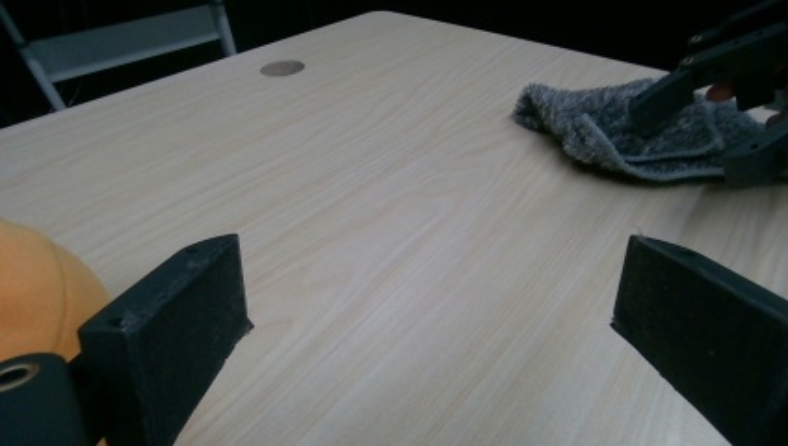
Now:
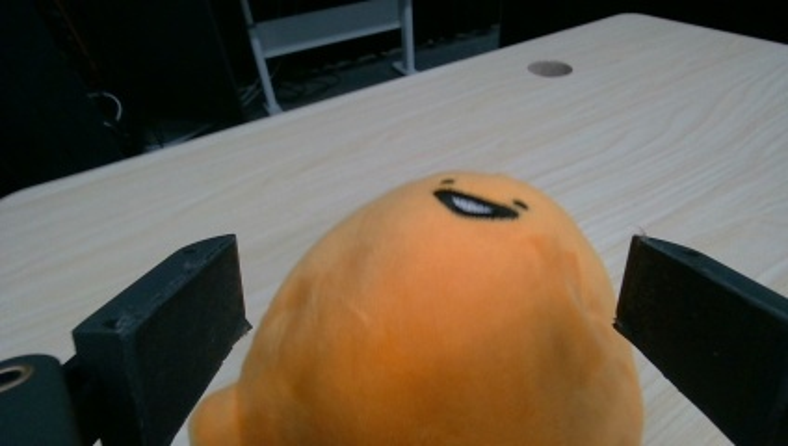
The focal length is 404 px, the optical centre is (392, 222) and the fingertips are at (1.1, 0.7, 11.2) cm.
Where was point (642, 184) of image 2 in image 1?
[323, 174]
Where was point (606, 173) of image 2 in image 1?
[294, 168]
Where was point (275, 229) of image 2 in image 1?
out of view
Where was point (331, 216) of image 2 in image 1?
out of view
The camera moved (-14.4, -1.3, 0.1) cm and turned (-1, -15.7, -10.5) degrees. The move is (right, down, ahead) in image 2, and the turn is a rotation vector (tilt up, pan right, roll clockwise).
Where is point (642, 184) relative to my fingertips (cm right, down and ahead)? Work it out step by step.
Match in image 1: (323, 174)
Lens distortion: small
Without the rotation = (323, 174) rotated by (1, 15.7, 10.5) degrees = (444, 166)
Disparity in x = 444 - 642 = -198 px
Pixels from centre = 444 - 392 = 52 px
Depth = (focal length * move right - pixels from centre * move ahead) / disparity = (404 * (-14.4) - 52 * 0.1) / (-198) = (-5817.6 - 5.2) / (-198) = -5822.8 / (-198) = 29.4 cm
Right of the camera ≈ 18.4 cm
Down from the camera ≈ -2.8 cm
Offset = (right, down, depth) - fingertips = (18.4, -2.8, 29.4) - (1.1, 0.7, 11.2) = (17.3, -3.5, 18.2) cm
Is that point where the fingertips would close? no
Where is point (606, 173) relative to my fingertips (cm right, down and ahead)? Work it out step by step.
Match in image 1: (294, 168)
Lens distortion: small
Without the rotation = (294, 168) rotated by (1, 15.7, 10.5) degrees = (418, 156)
Disparity in x = 418 - 606 = -188 px
Pixels from centre = 418 - 392 = 26 px
Depth = (focal length * move right - pixels from centre * move ahead) / disparity = (404 * (-14.4) - 26 * 0.1) / (-188) = (-5817.6 - 2.6) / (-188) = -5820.2 / (-188) = 31.0 cm
Right of the camera ≈ 16.6 cm
Down from the camera ≈ -3.8 cm
Offset = (right, down, depth) - fingertips = (16.6, -3.8, 31.0) - (1.1, 0.7, 11.2) = (15.5, -4.5, 19.8) cm
Is that point where the fingertips would close? no
